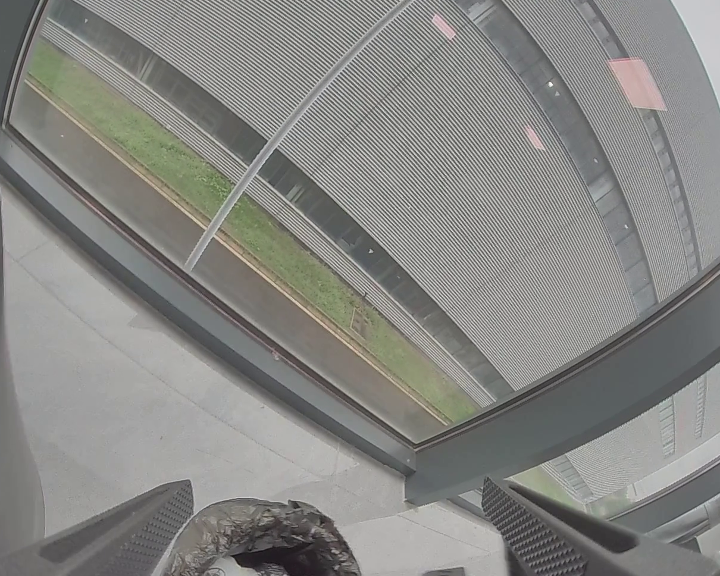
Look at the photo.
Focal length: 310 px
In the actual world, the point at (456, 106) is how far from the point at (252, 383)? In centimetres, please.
Roughly 60.6cm

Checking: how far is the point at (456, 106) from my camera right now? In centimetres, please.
Roughly 43.9cm

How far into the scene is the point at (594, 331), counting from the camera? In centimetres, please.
Roughly 60.0cm

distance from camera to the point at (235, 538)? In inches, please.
Roughly 8.5in

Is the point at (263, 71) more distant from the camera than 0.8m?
No

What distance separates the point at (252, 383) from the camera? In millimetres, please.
Roughly 571mm

